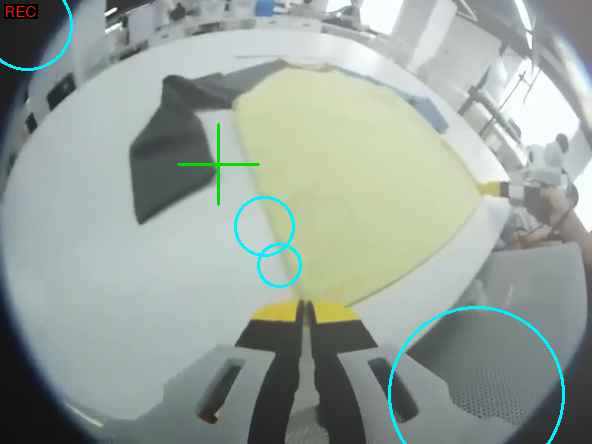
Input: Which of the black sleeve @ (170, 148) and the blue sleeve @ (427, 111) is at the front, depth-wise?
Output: black sleeve
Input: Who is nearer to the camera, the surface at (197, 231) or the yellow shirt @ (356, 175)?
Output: surface at (197, 231)
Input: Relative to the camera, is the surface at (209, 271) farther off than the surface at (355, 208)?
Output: No
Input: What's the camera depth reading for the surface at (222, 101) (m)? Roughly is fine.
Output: 0.20
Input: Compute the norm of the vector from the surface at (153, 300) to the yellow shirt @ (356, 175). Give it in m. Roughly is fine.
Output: 0.20
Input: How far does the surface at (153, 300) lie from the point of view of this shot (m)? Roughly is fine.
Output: 0.10
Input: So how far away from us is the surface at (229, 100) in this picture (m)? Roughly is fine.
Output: 0.21
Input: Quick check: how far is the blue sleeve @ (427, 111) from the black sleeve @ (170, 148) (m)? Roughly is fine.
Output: 0.46
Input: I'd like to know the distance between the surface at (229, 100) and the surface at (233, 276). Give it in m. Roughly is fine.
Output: 0.21
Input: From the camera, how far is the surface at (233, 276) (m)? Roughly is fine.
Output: 0.12
